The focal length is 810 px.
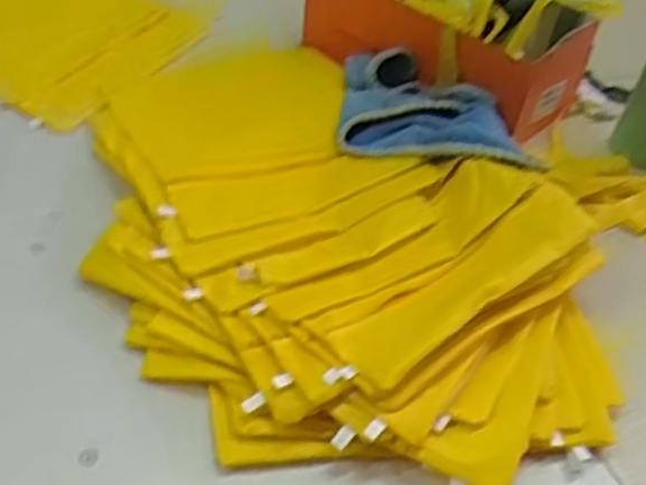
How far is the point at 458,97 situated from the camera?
84.0 centimetres

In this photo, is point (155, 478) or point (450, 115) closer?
point (155, 478)

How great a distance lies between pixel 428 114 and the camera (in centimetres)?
81.5

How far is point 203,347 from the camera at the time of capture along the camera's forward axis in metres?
0.618

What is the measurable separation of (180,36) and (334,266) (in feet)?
1.447

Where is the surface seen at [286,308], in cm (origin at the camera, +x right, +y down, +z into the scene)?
(-2.9, 5.2, 63.8)

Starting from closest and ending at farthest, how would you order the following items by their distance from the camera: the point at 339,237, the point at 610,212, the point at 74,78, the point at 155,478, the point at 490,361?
the point at 155,478, the point at 490,361, the point at 339,237, the point at 610,212, the point at 74,78

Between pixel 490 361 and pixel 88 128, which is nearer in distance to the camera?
pixel 490 361

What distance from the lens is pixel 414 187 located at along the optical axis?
0.752m

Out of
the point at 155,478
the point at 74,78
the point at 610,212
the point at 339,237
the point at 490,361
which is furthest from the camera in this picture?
the point at 74,78

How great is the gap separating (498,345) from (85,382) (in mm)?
324

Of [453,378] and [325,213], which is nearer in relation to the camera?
[453,378]

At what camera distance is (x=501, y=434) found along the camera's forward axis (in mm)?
582

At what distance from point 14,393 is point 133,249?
0.493 ft

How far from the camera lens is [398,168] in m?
0.771

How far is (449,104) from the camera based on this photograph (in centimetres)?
81.9

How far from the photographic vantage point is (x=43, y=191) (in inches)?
29.90

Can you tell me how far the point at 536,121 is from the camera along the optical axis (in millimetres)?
881

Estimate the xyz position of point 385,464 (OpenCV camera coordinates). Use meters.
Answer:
(0.045, 0.161, 0.587)

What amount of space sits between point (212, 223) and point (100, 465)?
24.1 cm

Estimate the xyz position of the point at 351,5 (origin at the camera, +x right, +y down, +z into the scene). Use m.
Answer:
(0.032, -0.274, 0.934)

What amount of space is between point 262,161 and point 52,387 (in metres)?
0.300

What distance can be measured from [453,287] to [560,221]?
12.2 cm
